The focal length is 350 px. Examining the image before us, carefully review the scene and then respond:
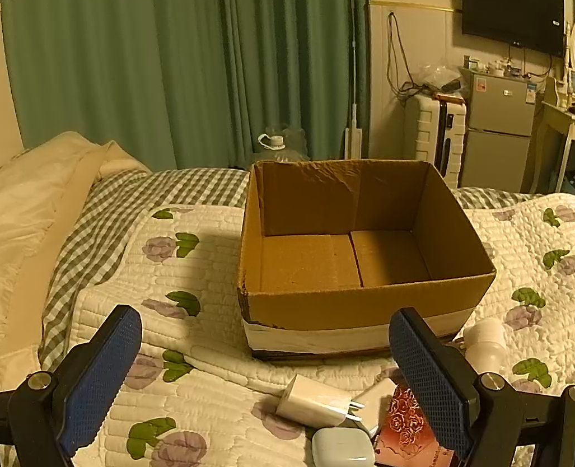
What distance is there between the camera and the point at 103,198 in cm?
55.2

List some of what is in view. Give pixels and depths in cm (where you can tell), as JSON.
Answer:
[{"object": "white charger", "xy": [314, 400], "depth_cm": 25.0}, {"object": "pale blue earbud case", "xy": [341, 451], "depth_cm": 22.7}, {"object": "empty open cardboard box", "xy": [361, 281]}, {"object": "pink rose-patterned box", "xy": [411, 435], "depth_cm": 23.3}]

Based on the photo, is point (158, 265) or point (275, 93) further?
point (275, 93)

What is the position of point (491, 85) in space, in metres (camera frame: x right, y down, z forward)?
(1.051, -0.725, 1.412)

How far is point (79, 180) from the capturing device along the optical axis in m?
0.560

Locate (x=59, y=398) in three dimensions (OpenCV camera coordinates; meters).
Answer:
(-0.051, 0.038, 0.059)

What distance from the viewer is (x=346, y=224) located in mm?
442

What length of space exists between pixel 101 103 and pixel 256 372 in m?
1.159

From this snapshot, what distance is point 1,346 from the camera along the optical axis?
252 millimetres

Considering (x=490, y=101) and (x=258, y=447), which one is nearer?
(x=258, y=447)

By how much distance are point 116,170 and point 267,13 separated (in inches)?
69.06

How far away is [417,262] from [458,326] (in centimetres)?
11.9

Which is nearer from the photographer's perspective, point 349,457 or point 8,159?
point 349,457

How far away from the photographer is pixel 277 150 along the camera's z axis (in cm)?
160.1

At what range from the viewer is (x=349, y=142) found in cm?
215.8

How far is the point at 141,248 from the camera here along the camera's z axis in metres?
0.420

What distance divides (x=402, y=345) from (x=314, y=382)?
184 mm

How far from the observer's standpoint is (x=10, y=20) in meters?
0.562
